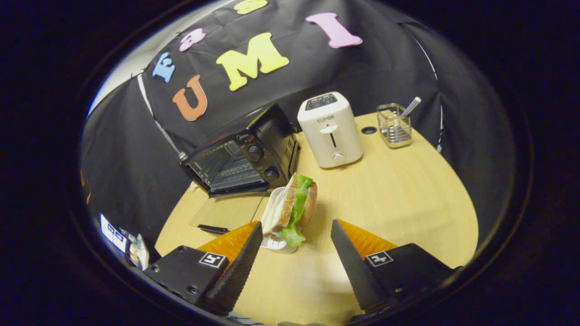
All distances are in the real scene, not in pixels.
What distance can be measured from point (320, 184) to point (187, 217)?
0.604m

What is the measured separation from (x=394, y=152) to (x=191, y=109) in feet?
3.579

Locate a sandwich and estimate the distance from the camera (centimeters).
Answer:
(294, 206), 18.4 centimeters

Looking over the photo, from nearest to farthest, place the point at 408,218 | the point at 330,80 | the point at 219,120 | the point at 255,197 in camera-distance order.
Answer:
the point at 408,218 → the point at 255,197 → the point at 330,80 → the point at 219,120

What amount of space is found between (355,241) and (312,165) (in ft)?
1.137

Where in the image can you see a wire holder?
[395, 126]

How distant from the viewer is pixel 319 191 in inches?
13.35

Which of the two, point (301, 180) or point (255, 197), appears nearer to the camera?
point (301, 180)

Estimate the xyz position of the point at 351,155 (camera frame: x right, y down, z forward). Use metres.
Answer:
(0.145, -0.031, 0.337)

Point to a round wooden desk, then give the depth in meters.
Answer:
[398, 181], 0.253 meters

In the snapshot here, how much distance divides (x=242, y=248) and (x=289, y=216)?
0.095m

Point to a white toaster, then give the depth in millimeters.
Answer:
(331, 129), 293 millimeters

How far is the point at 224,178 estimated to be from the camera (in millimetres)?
482

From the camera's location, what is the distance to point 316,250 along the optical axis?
0.717ft

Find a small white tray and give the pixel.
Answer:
(277, 244)

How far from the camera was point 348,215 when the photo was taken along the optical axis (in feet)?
0.830

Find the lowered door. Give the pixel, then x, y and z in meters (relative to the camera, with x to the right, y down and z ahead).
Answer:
[224, 213], at (-0.219, 0.168, 0.406)

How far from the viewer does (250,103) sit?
0.664 metres

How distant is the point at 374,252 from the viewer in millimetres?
74

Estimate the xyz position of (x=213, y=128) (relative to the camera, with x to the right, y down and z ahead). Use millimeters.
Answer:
(-503, -274, 787)

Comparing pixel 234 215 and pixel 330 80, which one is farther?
pixel 330 80

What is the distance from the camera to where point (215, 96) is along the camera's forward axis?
658mm

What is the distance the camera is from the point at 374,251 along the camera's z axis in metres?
0.076
